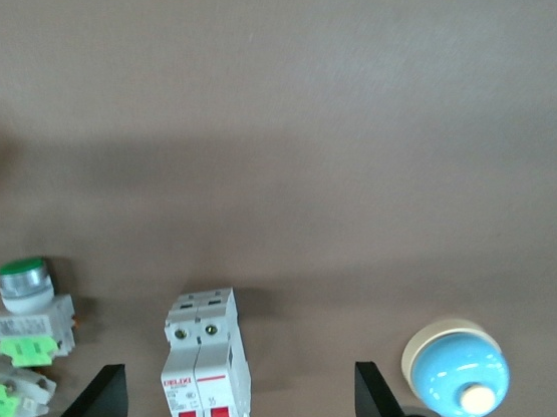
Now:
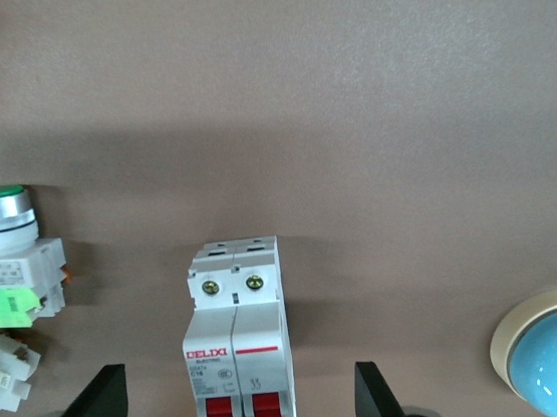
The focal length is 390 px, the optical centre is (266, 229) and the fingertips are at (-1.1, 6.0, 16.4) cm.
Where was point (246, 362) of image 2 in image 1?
[205, 387]
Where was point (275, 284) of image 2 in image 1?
[227, 329]
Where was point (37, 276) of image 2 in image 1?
[55, 326]
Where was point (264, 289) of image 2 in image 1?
[218, 333]
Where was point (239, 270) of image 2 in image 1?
[200, 320]
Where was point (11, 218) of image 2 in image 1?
[35, 285]
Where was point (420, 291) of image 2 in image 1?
[343, 324]
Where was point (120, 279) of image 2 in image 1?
[116, 323]
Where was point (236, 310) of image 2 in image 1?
[199, 348]
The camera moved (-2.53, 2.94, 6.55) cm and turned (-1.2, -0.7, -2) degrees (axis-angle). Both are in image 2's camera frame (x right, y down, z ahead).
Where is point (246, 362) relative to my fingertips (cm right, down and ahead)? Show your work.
Same point in image 1: (205, 387)
Lens distortion: small
Corrected for the turn = (205, 387) rotated by (1.2, 0.7, 2) degrees = (205, 375)
Shift in x = 205 - 246 = -41 px
Pixels from centre = 205 - 266 = -61 px
Depth = (focal length * move right - pixels from centre * move ahead) / shift = (390 * (-2.53) - (-61) * 6.55) / (-41) = (-986.7 - (-399.55)) / (-41) = -587.15 / (-41) = 14.3 cm
Right of the camera = (x - centre x) * depth / focal length = (246 - 266) * 14.3 / 390 = -0.7 cm
Down from the camera = (y - centre y) * depth / focal length = (362 - 229) * 14.3 / 390 = 4.9 cm
From the fingertips = (right, down, depth) - fingertips = (-0.7, 4.9, 14.3) - (-1.1, 6.0, 16.4) = (0.4, -1.1, -2.1) cm
Would closing now pinch that exact spot? maybe
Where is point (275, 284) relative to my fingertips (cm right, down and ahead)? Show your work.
Same point in image 1: (227, 329)
Lens distortion: small
Corrected for the turn = (227, 329) rotated by (1.2, 0.7, 2) degrees = (229, 319)
Shift in x = 229 - 275 = -46 px
Pixels from centre = 229 - 266 = -37 px
Depth = (focal length * move right - pixels from centre * move ahead) / shift = (390 * (-2.53) - (-37) * 6.55) / (-46) = (-986.7 - (-242.35)) / (-46) = -744.35 / (-46) = 16.2 cm
Right of the camera = (x - centre x) * depth / focal length = (275 - 266) * 16.2 / 390 = 0.4 cm
Down from the camera = (y - centre y) * depth / focal length = (284 - 229) * 16.2 / 390 = 2.3 cm
From the fingertips = (right, down, depth) - fingertips = (0.4, 2.3, 16.2) - (-1.1, 6.0, 16.4) = (1.5, -3.7, -0.2) cm
Would closing now pinch that exact spot? no
